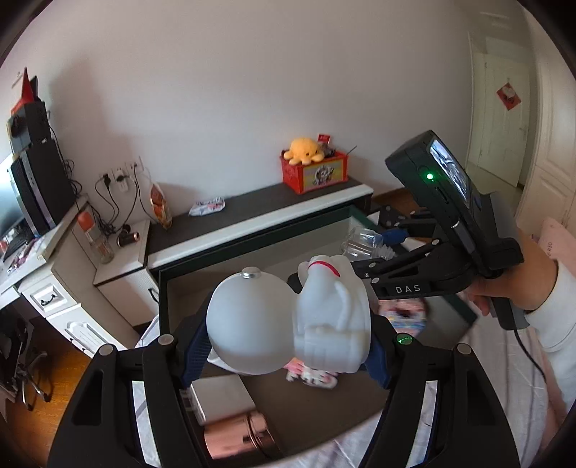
<question>Is the open dark-rimmed storage box @ 163,288 more remote from the camera than the point at 407,343? True or false?</question>
<answer>True</answer>
<question>Depth reading at the white astronaut figurine @ 288,320 (centimetres)? Roughly is fine.</question>
<answer>9 centimetres</answer>
<question>Can you tell how far the point at 260,408 is from the camera (centimetres)? Roughly is fine.</question>
<answer>16 centimetres</answer>
<question>distance camera the point at 293,132
Measure in centimetres. Roughly is fine.</question>
<answer>117 centimetres</answer>
<question>what depth is the point at 319,253 at
Measure in centimetres. Roughly is fine.</question>
<answer>33 centimetres</answer>
<question>Distance of the point at 158,184 from the lens (centimetres)? Roughly is fine.</question>
<answer>100 centimetres</answer>
